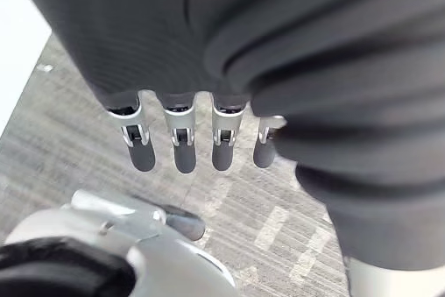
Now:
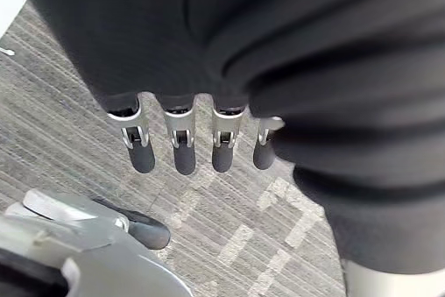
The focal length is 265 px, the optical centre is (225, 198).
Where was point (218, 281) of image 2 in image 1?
[257, 266]
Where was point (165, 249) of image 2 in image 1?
[203, 238]
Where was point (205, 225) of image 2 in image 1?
[239, 211]
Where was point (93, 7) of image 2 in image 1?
on the gripper
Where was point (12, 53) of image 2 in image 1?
[50, 68]
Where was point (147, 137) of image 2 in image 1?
on the gripper
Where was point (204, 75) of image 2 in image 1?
on the gripper
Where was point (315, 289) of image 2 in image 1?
hidden
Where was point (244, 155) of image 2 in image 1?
hidden
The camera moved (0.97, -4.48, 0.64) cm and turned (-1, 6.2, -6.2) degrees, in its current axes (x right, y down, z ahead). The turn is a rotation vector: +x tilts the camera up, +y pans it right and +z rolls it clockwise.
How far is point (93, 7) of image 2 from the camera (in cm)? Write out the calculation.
Same point in image 1: it moves with the camera, so can't triangulate
Estimated depth ≈ 6.4 cm
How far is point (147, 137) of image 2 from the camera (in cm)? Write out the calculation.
Same point in image 1: it moves with the camera, so can't triangulate
Estimated depth ≈ 15.4 cm
